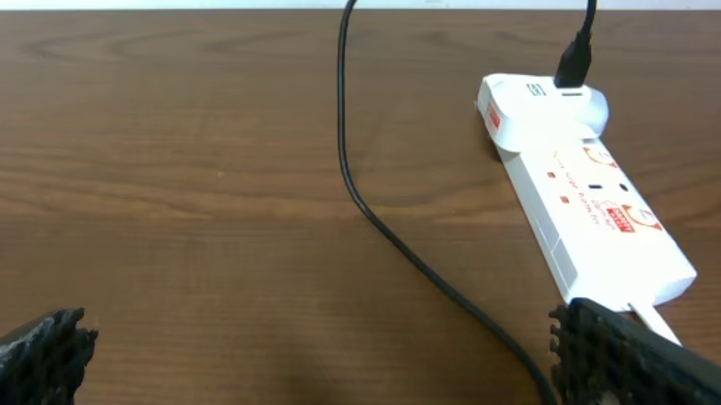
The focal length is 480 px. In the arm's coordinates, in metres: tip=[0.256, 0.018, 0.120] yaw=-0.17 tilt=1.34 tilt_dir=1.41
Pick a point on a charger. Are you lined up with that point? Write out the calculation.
Charger: pixel (618, 264)
Spot straight below the gripper: below the picture
Gap right in the picture ≈ 0.150 m
Gap up in the picture ≈ 0.106 m
Picture right, in the arm's axes = (cos(yaw), sin(yaw)) = (cos(-0.17), sin(-0.17)) = (0.986, -0.169)
Picture up, in the arm's axes = (-sin(yaw), cos(yaw)) = (0.169, 0.986)
Move = gap right × picture right + gap up × picture up = 0.150 × (0.986, -0.169) + 0.106 × (0.169, 0.986) = (0.166, 0.079) m
New position = tip + move = (0.256, 0.018) + (0.166, 0.079) = (0.422, 0.097) m
Length of the move = √(0.166² + 0.079²) = 0.184 m
Lined up (within 0.02 m)? 0.184 ≥ 0.02, so no
